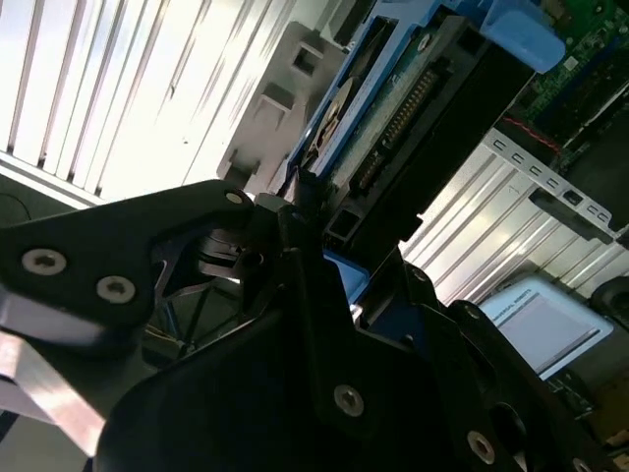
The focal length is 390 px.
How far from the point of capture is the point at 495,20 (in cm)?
9.3

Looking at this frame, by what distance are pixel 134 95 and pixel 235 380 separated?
504mm

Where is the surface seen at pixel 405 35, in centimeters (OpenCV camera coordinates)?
(3.0, -6.5, 12.8)

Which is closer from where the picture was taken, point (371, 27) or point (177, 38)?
point (371, 27)

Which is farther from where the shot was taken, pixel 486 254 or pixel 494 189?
pixel 486 254

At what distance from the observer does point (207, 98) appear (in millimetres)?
483

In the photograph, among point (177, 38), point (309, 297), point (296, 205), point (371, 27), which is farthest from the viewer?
point (177, 38)

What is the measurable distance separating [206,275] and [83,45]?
0.48m

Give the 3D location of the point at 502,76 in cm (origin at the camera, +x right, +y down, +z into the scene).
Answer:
(5.0, -4.1, 10.2)

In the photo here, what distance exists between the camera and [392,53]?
132mm

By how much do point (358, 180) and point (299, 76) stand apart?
37.9 centimetres

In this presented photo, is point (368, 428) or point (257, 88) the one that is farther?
point (257, 88)

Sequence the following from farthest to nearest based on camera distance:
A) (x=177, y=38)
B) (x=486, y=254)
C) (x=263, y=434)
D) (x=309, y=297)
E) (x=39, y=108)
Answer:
(x=486, y=254)
(x=39, y=108)
(x=177, y=38)
(x=309, y=297)
(x=263, y=434)

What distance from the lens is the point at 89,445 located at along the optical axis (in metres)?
0.06

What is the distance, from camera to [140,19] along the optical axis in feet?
1.43

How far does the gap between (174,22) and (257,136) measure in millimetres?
156

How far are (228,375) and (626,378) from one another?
2493mm

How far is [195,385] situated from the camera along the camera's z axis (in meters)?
0.07

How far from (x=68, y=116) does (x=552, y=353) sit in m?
0.84

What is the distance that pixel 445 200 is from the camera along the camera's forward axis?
1.819ft

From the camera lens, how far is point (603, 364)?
1.91 m

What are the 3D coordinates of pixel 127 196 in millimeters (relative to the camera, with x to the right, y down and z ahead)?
(-268, -53, 558)

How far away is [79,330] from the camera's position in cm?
6.5
